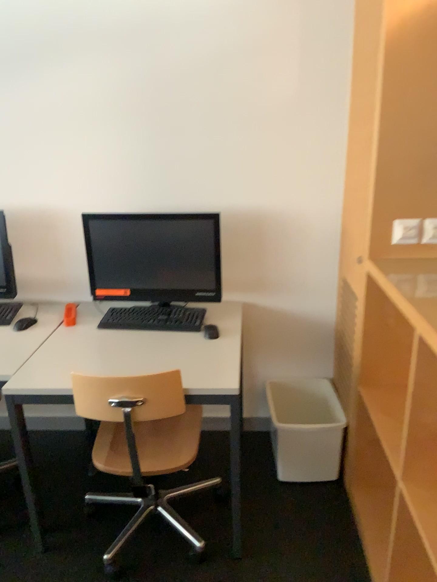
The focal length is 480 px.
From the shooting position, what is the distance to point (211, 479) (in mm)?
2176

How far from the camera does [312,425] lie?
82.4 inches

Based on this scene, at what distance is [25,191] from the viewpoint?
223cm

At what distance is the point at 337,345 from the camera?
2.36 meters

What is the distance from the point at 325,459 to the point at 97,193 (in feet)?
5.14

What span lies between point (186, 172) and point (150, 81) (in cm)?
40

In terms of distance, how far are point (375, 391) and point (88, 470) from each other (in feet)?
4.41

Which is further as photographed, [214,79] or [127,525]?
[214,79]

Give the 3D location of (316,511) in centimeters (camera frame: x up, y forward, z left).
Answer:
(-93, 199, -41)

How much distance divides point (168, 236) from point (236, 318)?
45 cm

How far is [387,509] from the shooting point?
1.88m

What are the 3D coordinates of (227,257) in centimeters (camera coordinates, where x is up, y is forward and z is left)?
(13, 227, -5)

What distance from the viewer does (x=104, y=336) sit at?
1951 mm

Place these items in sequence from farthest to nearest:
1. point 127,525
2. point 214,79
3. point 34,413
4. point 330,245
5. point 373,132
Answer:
1. point 34,413
2. point 330,245
3. point 214,79
4. point 127,525
5. point 373,132

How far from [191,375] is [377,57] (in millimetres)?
1214

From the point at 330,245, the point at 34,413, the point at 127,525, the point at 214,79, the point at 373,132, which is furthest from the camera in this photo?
the point at 34,413

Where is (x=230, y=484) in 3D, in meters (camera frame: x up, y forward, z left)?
(-0.86, 2.09, -0.05)

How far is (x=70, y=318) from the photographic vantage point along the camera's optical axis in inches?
84.1

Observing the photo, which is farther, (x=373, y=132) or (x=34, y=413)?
(x=34, y=413)

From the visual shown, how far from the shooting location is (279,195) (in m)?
2.16

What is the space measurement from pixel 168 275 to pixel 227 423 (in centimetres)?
77

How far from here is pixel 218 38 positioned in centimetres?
196

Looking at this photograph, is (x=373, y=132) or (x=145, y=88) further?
(x=145, y=88)
